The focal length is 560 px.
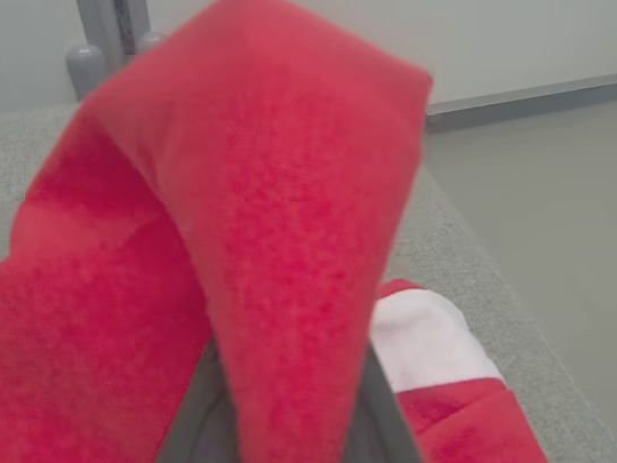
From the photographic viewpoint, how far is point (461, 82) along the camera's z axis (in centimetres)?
79.8

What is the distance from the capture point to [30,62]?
1.756ft

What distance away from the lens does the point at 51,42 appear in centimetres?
52.8

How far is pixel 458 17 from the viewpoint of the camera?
0.69 m

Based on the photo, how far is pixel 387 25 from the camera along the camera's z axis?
66.2 cm

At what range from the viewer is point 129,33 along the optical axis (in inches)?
21.51
